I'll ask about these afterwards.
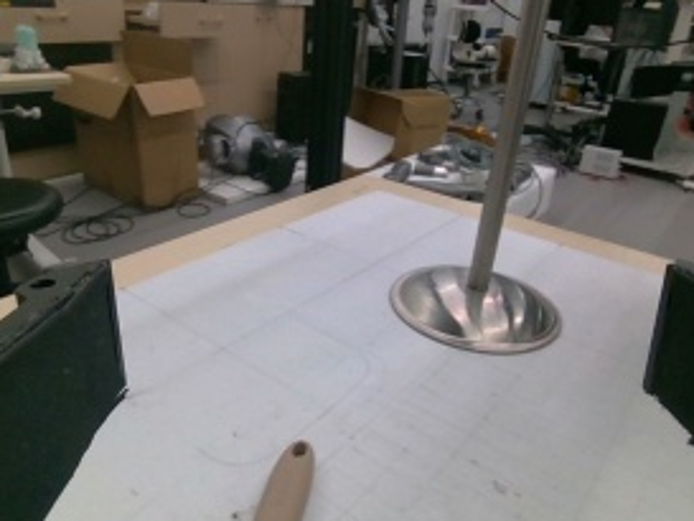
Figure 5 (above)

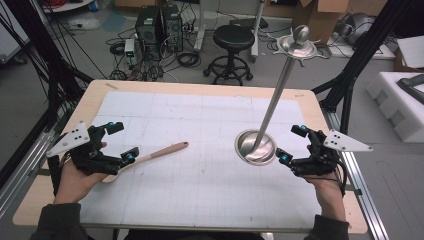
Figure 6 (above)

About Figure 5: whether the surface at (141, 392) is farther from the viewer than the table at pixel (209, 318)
no

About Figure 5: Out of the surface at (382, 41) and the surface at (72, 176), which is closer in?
surface at (72, 176)

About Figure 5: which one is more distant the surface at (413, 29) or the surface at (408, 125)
surface at (413, 29)

